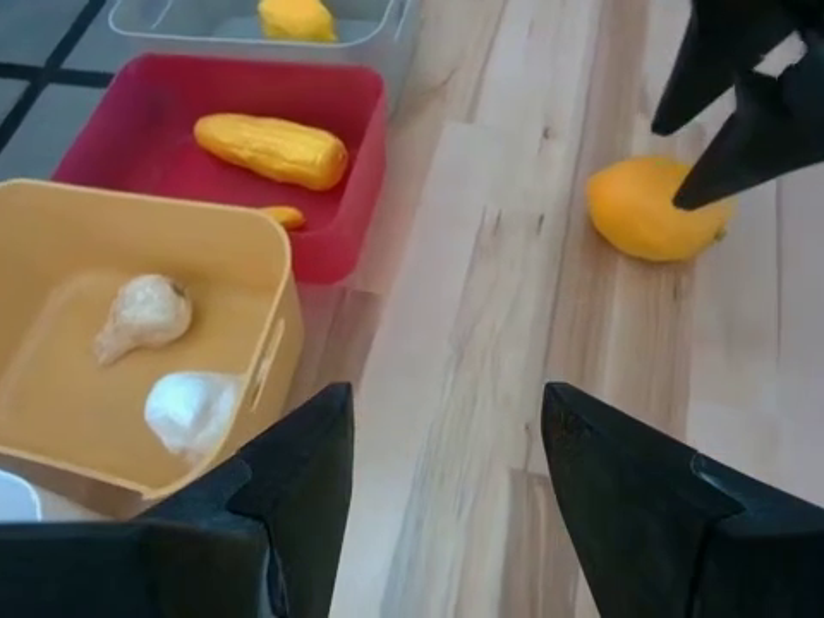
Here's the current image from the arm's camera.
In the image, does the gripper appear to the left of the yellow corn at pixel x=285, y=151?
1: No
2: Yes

1

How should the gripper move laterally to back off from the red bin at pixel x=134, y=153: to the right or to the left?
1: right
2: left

1

